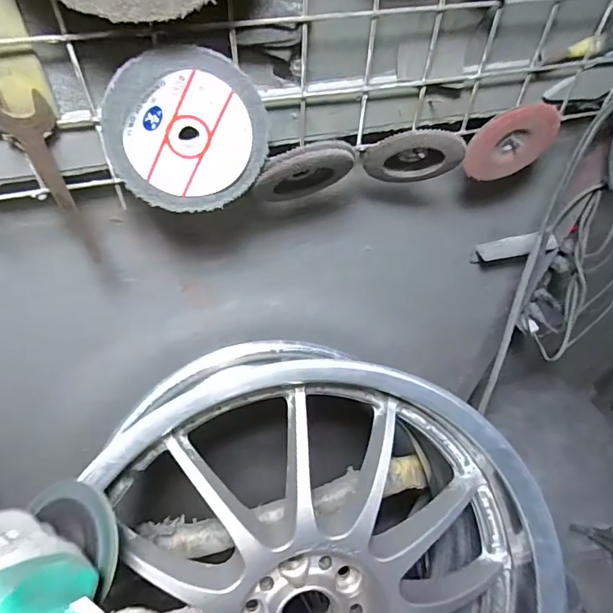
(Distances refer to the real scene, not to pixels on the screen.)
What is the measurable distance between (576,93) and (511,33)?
4.51 inches

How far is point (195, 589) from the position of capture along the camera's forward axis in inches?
14.62

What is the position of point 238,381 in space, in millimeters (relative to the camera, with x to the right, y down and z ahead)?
(-56, 62, 387)

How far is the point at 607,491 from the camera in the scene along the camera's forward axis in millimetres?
922

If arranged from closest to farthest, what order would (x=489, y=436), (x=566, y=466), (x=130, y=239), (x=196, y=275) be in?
1. (x=489, y=436)
2. (x=130, y=239)
3. (x=196, y=275)
4. (x=566, y=466)

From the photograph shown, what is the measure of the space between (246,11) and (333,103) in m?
0.107

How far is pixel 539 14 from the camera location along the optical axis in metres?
0.382

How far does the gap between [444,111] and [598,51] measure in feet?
0.484

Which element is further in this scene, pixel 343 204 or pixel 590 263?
pixel 590 263

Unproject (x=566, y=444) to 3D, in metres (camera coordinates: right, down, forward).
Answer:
(0.549, 0.290, 0.977)

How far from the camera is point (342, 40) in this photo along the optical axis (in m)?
0.363

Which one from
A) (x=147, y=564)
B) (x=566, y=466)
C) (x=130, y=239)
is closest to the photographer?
(x=147, y=564)

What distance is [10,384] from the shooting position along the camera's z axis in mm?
633

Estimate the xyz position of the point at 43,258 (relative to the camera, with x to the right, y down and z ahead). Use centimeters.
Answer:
(-27.5, -5.0, 48.3)

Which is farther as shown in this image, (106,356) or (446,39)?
(106,356)

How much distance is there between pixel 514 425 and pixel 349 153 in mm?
850

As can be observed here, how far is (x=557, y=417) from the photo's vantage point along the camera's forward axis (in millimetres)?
1006

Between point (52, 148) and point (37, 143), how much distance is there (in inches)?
0.65

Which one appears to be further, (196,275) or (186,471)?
(196,275)

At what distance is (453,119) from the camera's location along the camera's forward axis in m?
0.432

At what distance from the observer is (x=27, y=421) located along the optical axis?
67.6 cm

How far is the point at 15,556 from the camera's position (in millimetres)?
245

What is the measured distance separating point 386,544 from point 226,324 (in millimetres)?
340
